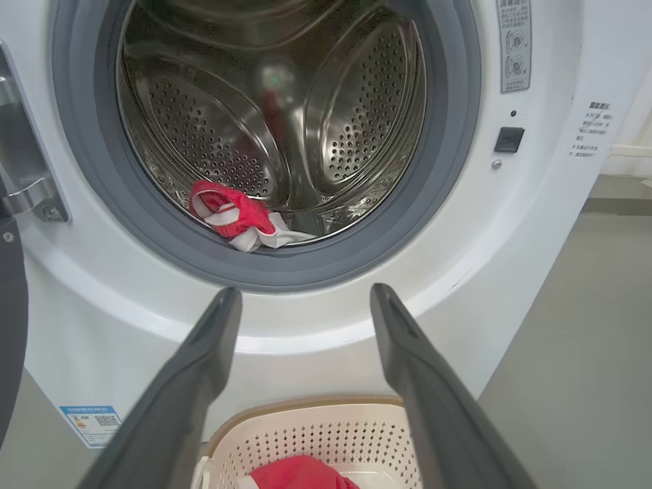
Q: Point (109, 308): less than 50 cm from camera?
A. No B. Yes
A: B
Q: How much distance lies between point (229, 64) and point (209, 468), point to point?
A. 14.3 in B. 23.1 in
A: B
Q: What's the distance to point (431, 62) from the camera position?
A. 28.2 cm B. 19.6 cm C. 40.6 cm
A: A
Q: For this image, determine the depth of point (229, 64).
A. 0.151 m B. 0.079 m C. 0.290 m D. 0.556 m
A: D
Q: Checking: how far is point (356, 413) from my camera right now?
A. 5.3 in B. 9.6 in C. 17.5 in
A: C
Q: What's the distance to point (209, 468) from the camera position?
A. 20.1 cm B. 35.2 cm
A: B
